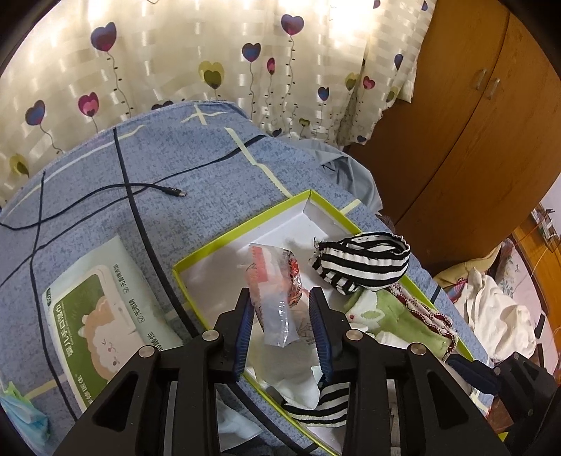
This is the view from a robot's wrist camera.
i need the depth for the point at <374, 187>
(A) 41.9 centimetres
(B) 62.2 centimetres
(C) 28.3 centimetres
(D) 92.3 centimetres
B

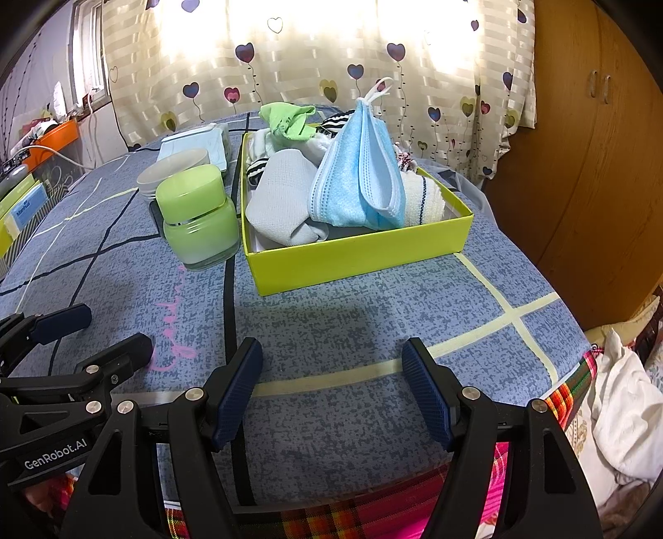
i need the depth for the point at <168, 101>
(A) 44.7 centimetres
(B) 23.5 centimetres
A

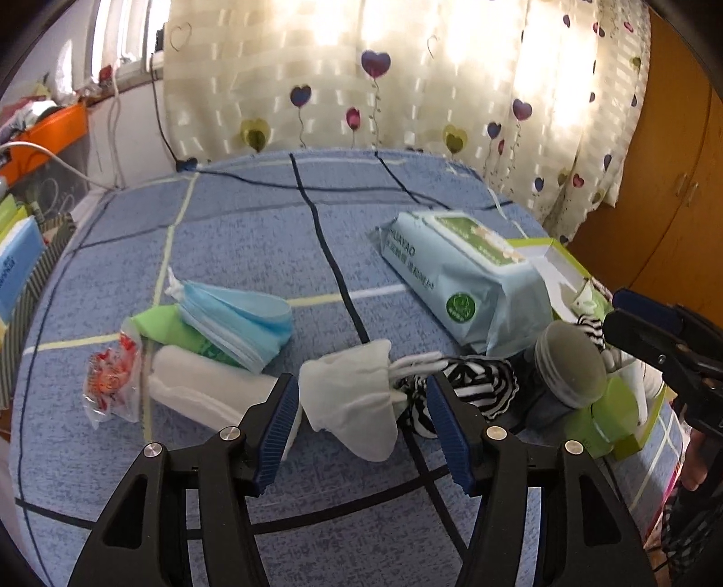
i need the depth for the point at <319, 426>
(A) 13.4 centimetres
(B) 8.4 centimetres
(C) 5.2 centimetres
A

